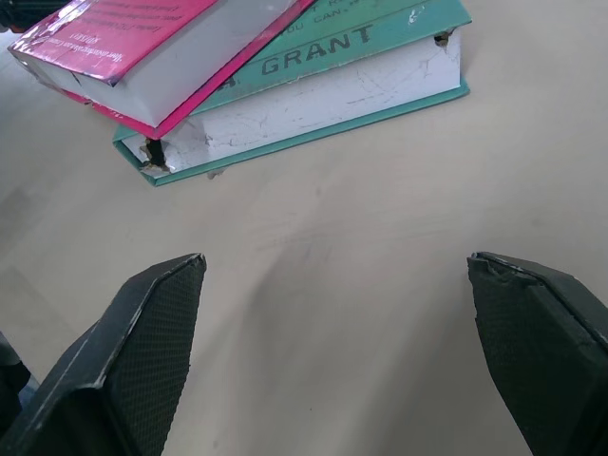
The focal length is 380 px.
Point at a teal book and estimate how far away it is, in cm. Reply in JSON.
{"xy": [355, 64], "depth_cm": 14.4}
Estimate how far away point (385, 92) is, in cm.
15.3
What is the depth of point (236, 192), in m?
0.18
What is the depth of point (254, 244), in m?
0.15
